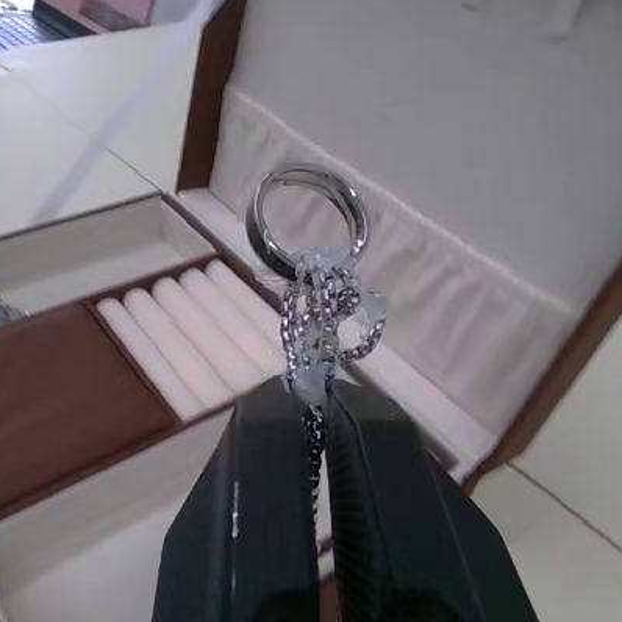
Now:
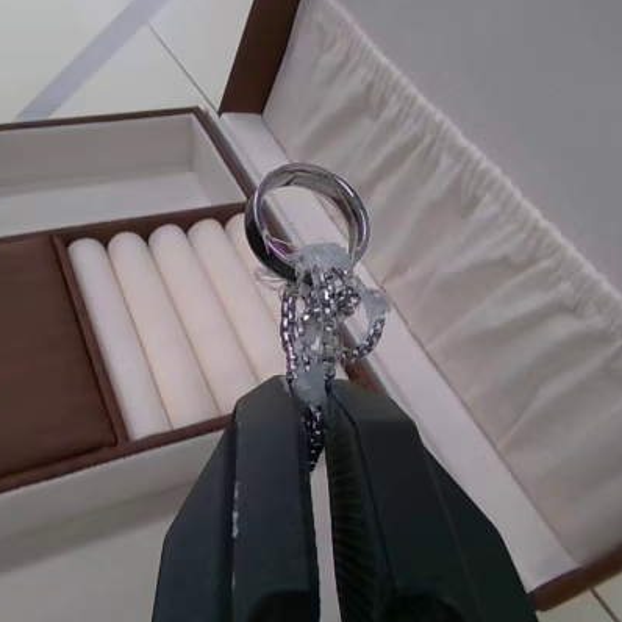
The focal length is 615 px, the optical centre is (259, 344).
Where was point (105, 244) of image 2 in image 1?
[121, 300]
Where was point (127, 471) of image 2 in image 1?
[185, 441]
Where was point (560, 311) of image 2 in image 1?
[449, 275]
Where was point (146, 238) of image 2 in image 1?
[149, 290]
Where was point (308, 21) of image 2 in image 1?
[232, 115]
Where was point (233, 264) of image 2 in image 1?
[219, 296]
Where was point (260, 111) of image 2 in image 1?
[207, 186]
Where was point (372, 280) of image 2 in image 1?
hidden
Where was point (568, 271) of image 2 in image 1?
[447, 247]
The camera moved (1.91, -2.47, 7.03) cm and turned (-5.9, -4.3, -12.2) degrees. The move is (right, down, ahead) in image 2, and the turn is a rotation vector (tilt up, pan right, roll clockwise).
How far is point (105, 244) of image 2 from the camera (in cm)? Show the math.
Match in image 1: (121, 300)
Lens distortion: small
Corrected for the turn = (121, 300) rotated by (5.9, 4.3, 12.2) degrees = (186, 214)
Parallax in x = 186 - 105 = 81 px
Pixels from centre = 186 - 259 = -73 px
Depth = (focal length * move right - pixels from centre * move ahead) / parallax = (615 * 1.91 - (-73) * 7.03) / 81 = (1174.65 - (-513.19)) / 81 = 1687.84 / 81 = 20.8 cm
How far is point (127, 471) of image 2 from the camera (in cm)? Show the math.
Match in image 1: (185, 441)
Lens distortion: small
Corrected for the turn = (185, 441) rotated by (5.9, 4.3, 12.2) degrees = (220, 364)
Parallax in y = 364 - 471 = -107 px
Pixels from centre = 364 - 344 = 20 px
Depth = (focal length * move down - pixels from centre * move ahead) / parallax = (615 * (-2.47) - 20 * 7.03) / (-107) = (-1519.05 - 140.6) / (-107) = -1659.65 / (-107) = 15.5 cm
